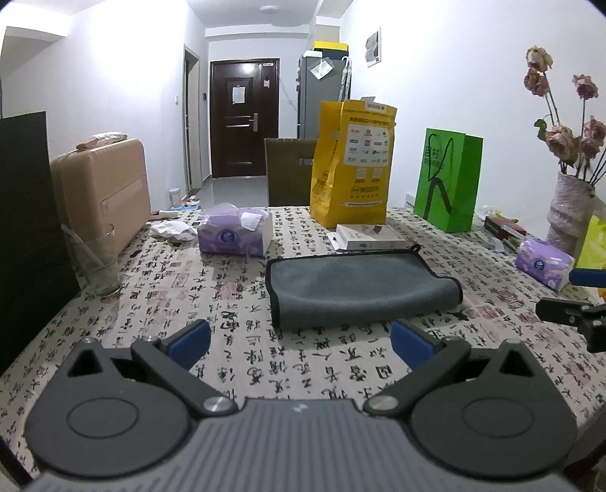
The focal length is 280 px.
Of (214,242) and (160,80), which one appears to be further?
(160,80)

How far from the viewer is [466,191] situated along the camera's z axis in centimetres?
63.1

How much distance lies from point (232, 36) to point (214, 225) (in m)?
4.726

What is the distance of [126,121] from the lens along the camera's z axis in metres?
2.187

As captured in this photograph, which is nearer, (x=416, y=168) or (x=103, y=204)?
(x=103, y=204)

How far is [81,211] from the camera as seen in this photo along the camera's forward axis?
0.379 meters

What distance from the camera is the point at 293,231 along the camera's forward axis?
2.120ft

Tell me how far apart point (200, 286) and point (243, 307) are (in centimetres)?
9.4

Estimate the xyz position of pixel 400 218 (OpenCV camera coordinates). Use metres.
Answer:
(0.279, -0.095, 0.758)

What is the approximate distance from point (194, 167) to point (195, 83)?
1.295m

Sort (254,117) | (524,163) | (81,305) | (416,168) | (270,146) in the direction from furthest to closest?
(254,117) > (416,168) > (270,146) > (524,163) > (81,305)

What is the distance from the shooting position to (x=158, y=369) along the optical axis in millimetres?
70

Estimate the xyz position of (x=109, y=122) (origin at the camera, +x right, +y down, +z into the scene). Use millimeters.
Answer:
(-1928, -1306, 2142)

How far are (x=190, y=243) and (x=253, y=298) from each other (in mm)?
246

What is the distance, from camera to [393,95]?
5.690ft

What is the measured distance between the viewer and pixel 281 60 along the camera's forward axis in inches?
151.87

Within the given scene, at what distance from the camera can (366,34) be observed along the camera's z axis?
6.606ft
